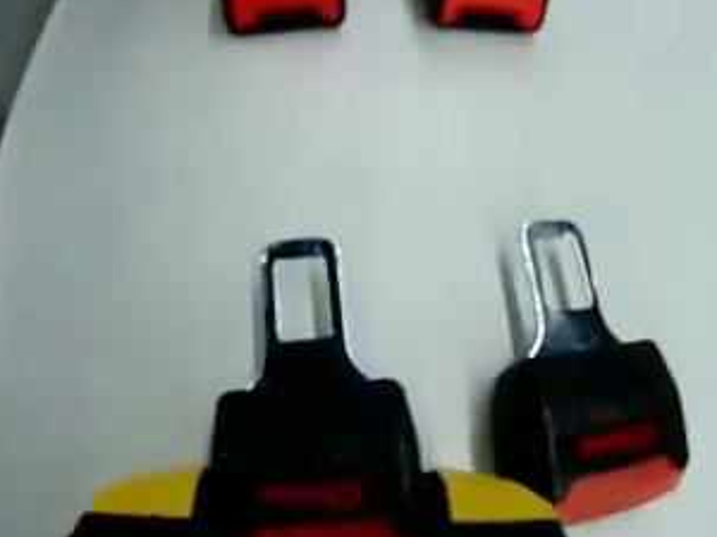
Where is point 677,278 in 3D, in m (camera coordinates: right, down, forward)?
(0.115, 0.004, 0.155)

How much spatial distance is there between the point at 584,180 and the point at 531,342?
66 mm

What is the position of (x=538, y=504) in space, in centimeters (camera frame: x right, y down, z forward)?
(3.7, 4.7, 8.9)

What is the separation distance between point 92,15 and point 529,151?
8.27 inches

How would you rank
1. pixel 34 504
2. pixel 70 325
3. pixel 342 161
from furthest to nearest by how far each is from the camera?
1. pixel 342 161
2. pixel 70 325
3. pixel 34 504

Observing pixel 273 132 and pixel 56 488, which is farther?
pixel 273 132

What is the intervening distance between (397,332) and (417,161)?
6.0 cm

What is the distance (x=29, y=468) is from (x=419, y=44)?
21.1cm

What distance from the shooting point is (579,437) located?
0.351 feet

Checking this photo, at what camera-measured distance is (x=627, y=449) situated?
0.105 metres

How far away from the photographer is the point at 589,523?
12.3 cm

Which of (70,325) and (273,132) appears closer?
(70,325)

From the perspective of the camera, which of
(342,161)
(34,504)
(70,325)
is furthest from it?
(342,161)

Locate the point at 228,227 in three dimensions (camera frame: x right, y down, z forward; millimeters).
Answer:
(-41, -13, 156)

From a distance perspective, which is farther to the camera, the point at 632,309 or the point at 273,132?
the point at 273,132

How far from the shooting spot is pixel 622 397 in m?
0.111

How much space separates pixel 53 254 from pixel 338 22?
14.2 centimetres

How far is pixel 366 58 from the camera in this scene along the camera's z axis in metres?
0.187

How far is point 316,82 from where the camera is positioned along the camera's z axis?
0.181 metres

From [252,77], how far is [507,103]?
0.324 ft

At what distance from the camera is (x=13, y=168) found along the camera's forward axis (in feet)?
0.536

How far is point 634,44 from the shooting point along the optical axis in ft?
0.665

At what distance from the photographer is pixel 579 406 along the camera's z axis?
0.365ft
